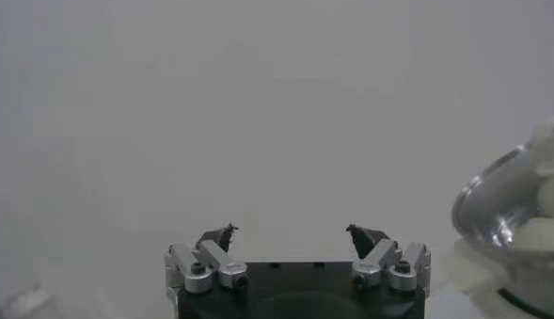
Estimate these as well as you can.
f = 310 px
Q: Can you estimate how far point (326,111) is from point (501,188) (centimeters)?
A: approximately 31.7 cm
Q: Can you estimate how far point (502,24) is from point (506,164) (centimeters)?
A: approximately 32.3 cm
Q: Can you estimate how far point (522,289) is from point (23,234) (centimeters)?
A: approximately 85.0 cm
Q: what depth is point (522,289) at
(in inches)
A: approximately 11.3 in
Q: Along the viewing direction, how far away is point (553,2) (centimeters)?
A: approximately 57.6 cm
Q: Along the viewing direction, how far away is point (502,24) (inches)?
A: approximately 22.8 in
